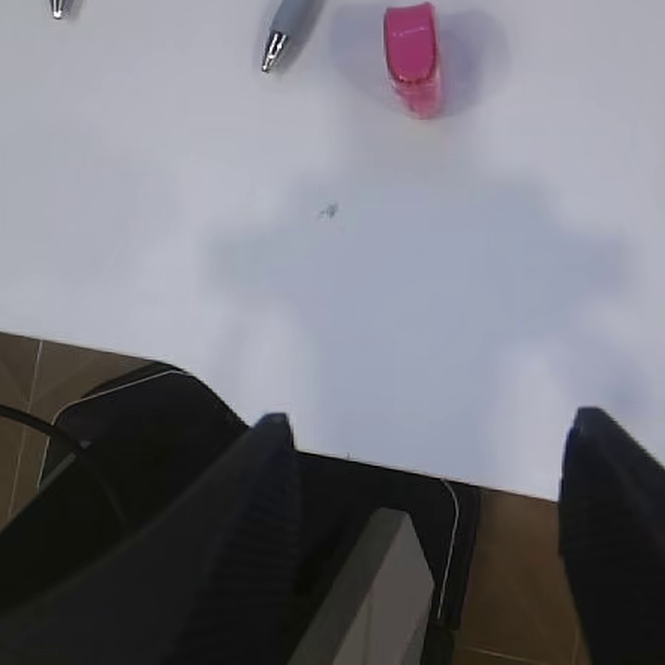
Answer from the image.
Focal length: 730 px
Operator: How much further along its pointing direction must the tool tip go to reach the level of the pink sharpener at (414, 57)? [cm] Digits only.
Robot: 17.2
